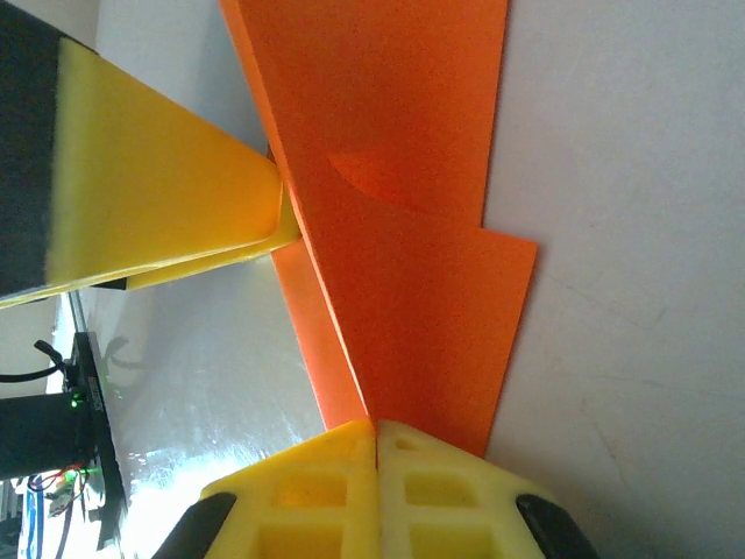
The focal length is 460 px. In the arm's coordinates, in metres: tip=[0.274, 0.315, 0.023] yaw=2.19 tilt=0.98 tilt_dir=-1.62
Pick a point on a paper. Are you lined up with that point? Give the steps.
Paper: at (396, 292)
Where the gripper would land, going straight down: (417, 433)
Error right in the image ≈ -0.002 m
Error up in the image ≈ 0.031 m
Image right, in the arm's axes = (cos(yaw), sin(yaw)) = (cos(2.19), sin(2.19)) = (-0.580, 0.814)
Image up, in the arm's axes = (-sin(yaw), cos(yaw)) = (-0.814, -0.580)
Move = error right · image right + error up · image up = -0.002 · (-0.580, 0.814) + 0.031 · (-0.814, -0.580) = (-0.024, -0.020) m
Target = tip + move = (0.274, 0.315) + (-0.024, -0.020) = (0.250, 0.295) m
Length of the move = √((-0.024)² + (-0.020)²) = 0.031 m
Lined up (within 0.02 m)? 0.031 ≥ 0.02, so no
